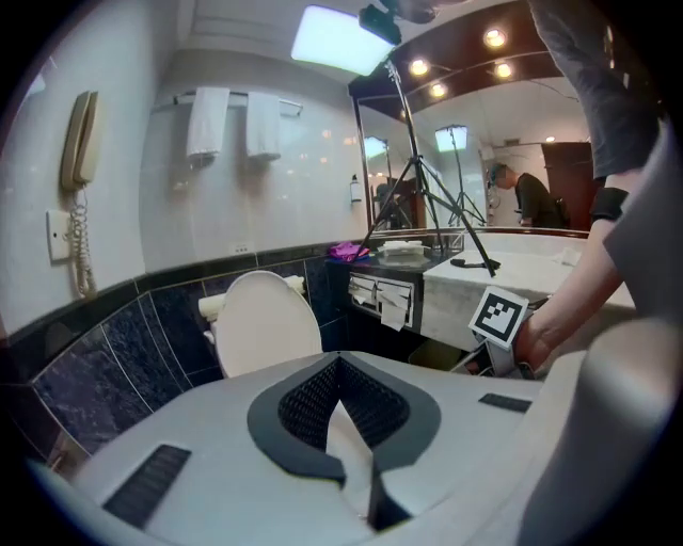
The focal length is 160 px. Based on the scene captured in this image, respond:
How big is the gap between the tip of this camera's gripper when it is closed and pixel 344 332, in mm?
963

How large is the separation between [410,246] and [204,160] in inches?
40.53

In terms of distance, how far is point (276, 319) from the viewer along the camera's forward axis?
523mm

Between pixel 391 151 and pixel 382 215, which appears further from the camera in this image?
pixel 391 151

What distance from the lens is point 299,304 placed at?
566 millimetres

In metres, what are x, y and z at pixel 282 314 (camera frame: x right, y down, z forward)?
(-0.195, 0.149, 0.535)

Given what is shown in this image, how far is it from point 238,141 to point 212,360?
97.9 centimetres

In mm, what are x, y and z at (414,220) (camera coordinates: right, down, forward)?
(513, -346, 1001)

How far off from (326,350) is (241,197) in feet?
3.062

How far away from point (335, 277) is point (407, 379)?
0.760 metres

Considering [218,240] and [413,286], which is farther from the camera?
[218,240]

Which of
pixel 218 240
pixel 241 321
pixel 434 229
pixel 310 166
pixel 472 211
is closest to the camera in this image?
pixel 241 321

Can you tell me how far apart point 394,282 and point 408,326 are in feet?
0.561

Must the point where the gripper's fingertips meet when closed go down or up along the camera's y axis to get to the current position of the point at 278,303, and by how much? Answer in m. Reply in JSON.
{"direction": "down", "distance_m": 0.057}

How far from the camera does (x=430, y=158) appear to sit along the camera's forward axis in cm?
118.6

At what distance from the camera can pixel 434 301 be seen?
0.441 m

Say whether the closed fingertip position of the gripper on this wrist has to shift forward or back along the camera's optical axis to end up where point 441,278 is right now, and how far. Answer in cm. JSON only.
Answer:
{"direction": "forward", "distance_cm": 29.4}

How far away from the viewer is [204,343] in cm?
54.2

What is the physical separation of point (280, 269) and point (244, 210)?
0.299 metres

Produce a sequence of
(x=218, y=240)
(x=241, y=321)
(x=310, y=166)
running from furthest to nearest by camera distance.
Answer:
(x=310, y=166) → (x=218, y=240) → (x=241, y=321)

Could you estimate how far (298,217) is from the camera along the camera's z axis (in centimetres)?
74.3

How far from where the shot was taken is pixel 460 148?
38.22 inches

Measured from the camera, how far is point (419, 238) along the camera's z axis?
94.5 cm

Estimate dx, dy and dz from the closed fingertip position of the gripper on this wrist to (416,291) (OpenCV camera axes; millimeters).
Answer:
(242, 11, 374)

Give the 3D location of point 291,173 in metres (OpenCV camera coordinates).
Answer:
(-0.222, -0.472, 0.689)

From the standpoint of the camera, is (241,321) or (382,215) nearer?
(241,321)

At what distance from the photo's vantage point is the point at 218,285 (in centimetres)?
56.8
